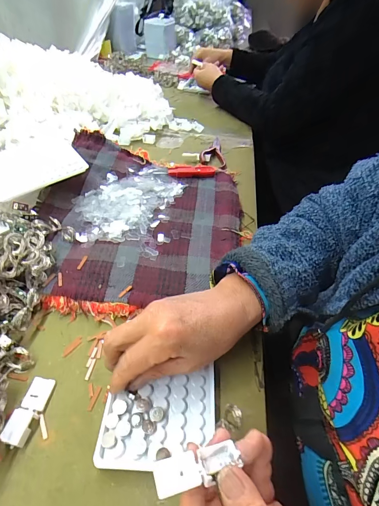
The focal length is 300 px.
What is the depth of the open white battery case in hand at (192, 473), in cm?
19.2
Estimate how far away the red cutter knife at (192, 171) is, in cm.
52.4
